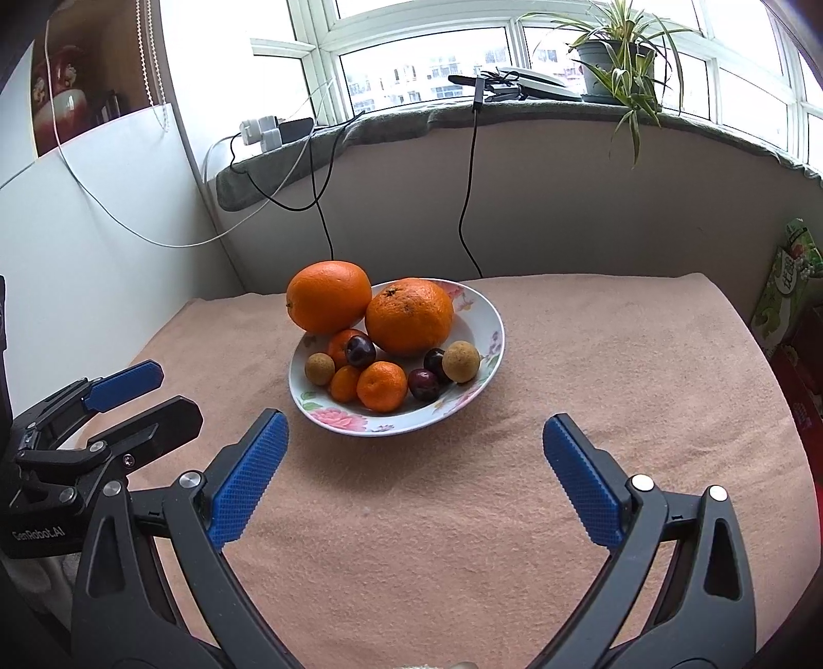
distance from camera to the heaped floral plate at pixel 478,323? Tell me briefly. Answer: The distance from the camera to the heaped floral plate at pixel 478,323 is 26.2 cm.
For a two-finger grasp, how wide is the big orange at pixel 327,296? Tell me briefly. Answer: The real width of the big orange at pixel 327,296 is roughly 7.5 cm.
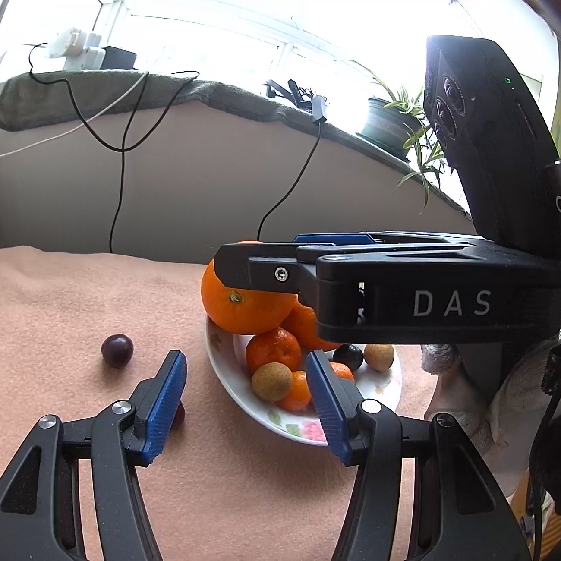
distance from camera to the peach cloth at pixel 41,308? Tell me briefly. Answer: The distance from the camera to the peach cloth at pixel 41,308 is 17.4 cm.
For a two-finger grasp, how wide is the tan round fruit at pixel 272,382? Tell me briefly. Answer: The real width of the tan round fruit at pixel 272,382 is roughly 2.6 cm.
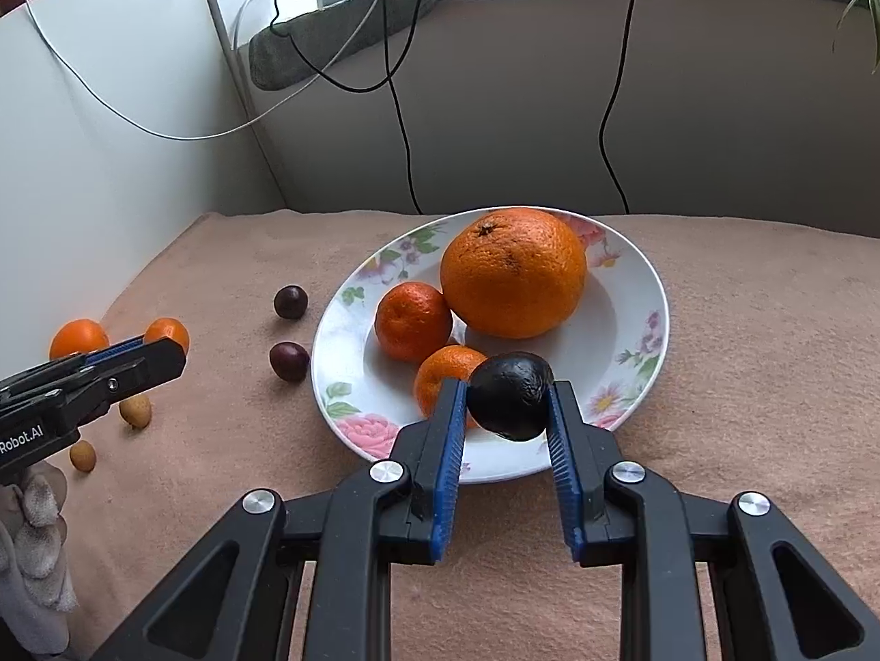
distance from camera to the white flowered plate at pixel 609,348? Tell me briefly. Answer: The distance from the camera to the white flowered plate at pixel 609,348 is 19.2 cm.
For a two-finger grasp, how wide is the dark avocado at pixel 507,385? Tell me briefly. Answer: The real width of the dark avocado at pixel 507,385 is roughly 2.3 cm.
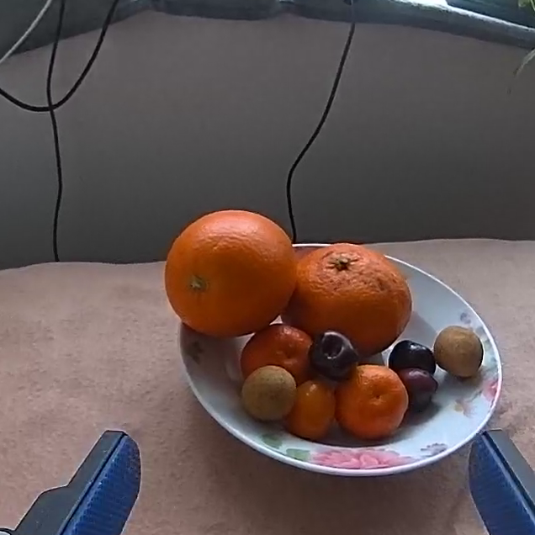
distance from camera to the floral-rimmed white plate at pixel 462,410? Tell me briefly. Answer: The distance from the camera to the floral-rimmed white plate at pixel 462,410 is 25.6 cm.
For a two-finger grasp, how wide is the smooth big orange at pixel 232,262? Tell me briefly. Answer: The real width of the smooth big orange at pixel 232,262 is roughly 6.3 cm.
